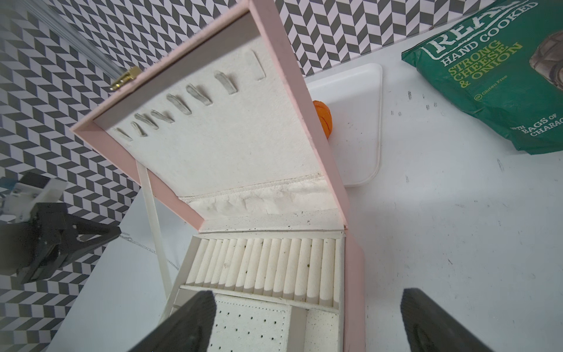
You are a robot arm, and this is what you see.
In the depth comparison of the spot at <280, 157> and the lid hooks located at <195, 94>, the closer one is the lid hooks located at <195, 94>.
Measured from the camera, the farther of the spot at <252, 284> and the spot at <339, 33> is the spot at <339, 33>.
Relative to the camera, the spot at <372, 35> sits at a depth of 421 mm.
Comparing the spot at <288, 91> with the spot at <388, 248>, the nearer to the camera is the spot at <288, 91>.
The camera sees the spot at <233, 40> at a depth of 114 mm.
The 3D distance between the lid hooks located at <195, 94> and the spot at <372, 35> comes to 435 mm.
